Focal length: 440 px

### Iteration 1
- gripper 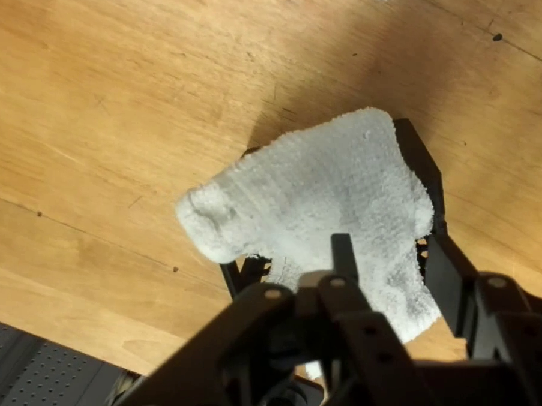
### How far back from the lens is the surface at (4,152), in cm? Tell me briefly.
Close to 41.2 centimeters.

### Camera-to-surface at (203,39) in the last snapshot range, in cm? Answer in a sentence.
That's 34.4 centimeters.

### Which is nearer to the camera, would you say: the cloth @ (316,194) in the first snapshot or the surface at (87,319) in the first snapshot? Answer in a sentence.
It looks like the cloth @ (316,194) in the first snapshot is nearer.


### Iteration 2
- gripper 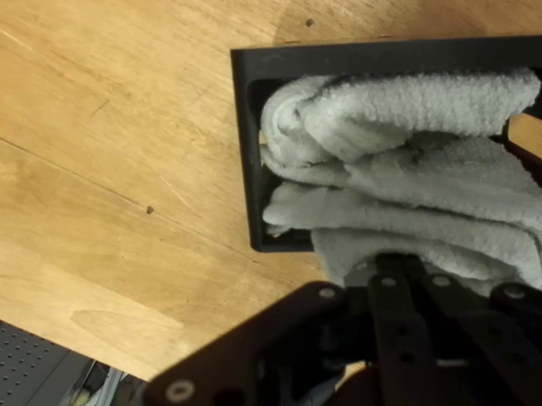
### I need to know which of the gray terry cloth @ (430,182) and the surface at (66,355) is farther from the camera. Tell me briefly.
The surface at (66,355), I'd say.

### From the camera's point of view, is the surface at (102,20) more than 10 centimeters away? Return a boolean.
true

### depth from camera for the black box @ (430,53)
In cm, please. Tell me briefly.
Roughly 14.5 centimeters.

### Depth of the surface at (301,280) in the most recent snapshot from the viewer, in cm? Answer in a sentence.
It's 33.3 centimeters away.

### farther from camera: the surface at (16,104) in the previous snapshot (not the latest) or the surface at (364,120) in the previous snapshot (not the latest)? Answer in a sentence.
The surface at (16,104) in the previous snapshot (not the latest) is more distant.


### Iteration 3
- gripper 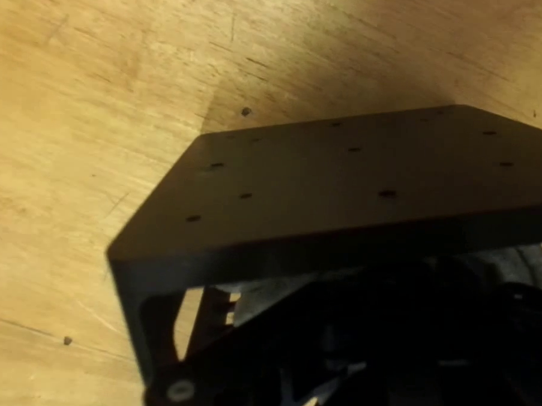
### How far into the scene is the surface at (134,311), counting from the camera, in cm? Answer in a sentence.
It's about 10.3 centimeters away.

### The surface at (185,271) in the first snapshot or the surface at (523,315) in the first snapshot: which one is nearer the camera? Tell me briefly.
Going with the surface at (523,315) in the first snapshot.


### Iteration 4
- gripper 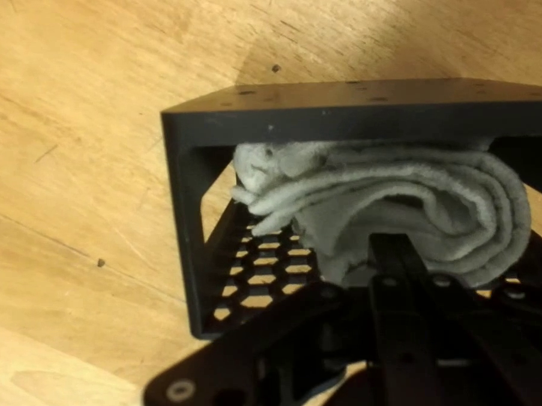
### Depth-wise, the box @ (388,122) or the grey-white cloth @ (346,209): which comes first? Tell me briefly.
Closer: the box

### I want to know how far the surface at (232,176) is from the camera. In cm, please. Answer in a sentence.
It's 27.2 centimeters away.

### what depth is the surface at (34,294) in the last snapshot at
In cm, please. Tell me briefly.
Around 31.4 centimeters.

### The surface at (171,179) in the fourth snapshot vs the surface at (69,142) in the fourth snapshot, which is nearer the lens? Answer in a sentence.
The surface at (171,179) in the fourth snapshot is closer to the camera.

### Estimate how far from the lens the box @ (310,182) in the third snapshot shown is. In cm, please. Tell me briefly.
13.1 centimeters or so.

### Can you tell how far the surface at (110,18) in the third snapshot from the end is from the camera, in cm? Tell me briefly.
Roughly 28.3 centimeters from the viewpoint.

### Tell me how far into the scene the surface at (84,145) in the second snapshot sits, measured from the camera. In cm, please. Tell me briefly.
Roughly 31.6 centimeters.

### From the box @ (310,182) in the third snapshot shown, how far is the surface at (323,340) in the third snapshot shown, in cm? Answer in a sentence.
That's roughly 4.5 centimeters.

